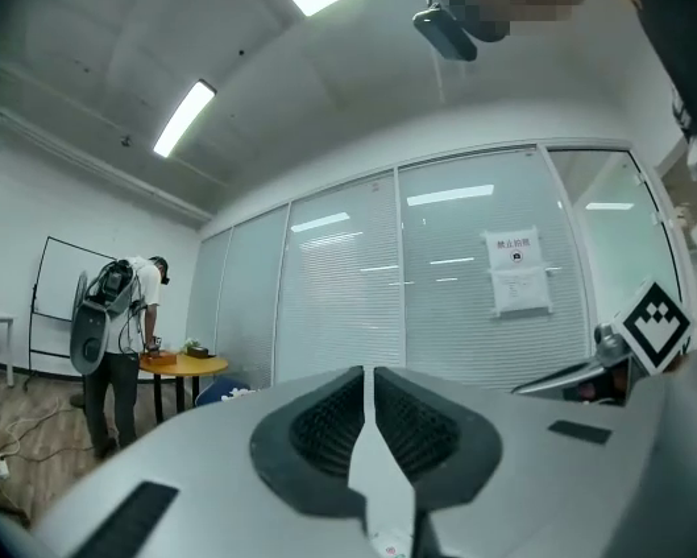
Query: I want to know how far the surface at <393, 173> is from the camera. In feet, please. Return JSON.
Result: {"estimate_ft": 4.7}
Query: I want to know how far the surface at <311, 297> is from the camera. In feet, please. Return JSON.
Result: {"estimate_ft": 5.2}
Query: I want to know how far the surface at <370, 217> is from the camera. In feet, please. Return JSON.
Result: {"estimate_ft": 4.8}
